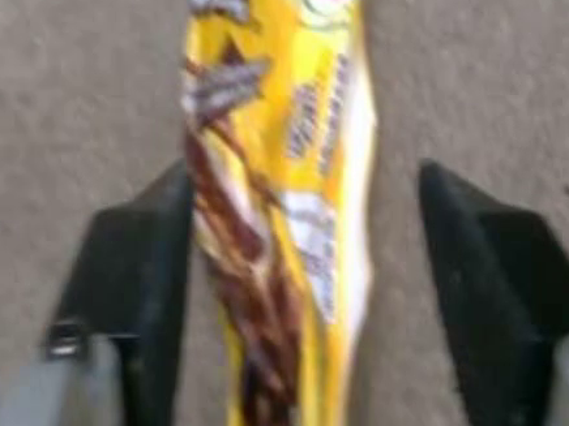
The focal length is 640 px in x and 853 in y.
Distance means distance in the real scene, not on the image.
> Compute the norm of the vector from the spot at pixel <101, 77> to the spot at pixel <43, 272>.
6.4 cm
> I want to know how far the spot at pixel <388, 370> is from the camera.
23.4 cm
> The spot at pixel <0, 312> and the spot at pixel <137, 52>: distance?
9.4 cm
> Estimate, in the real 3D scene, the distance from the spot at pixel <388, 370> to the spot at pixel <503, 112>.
9.0 cm
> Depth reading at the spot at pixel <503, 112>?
25.6 cm
